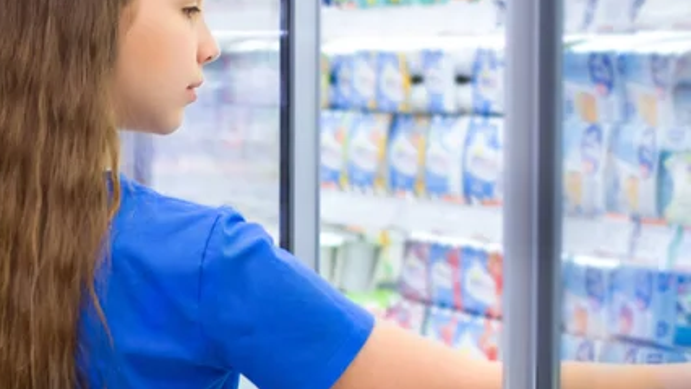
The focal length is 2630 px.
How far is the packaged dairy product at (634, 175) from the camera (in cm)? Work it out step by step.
Opposite edges: (636, 121), (632, 215)
Physical span ≈ 6.8 cm
Apparent span = sqrt((636 - 632)^2 + (215 - 121)^2) = 94 px
Depth = focal length * physical span / apparent span = 2630 * 6.8 / 94 = 190.3 cm
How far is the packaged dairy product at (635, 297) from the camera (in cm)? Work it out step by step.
Opposite edges: (631, 264), (631, 338)
Physical span ≈ 5.4 cm
Apparent span = 338 - 264 = 74 px
Depth = focal length * physical span / apparent span = 2630 * 5.4 / 74 = 191.9 cm
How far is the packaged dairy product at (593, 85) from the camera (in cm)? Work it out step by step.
Opposite edges: (593, 49), (593, 122)
Physical span ≈ 5.3 cm
Apparent span = 122 - 49 = 73 px
Depth = focal length * physical span / apparent span = 2630 * 5.3 / 73 = 190.9 cm
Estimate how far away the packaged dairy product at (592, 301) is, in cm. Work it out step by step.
Opposite edges: (590, 257), (581, 335)
Physical span ≈ 5.7 cm
Apparent span = sqrt((590 - 581)^2 + (335 - 257)^2) = 79 px
Depth = focal length * physical span / apparent span = 2630 * 5.7 / 79 = 189.8 cm
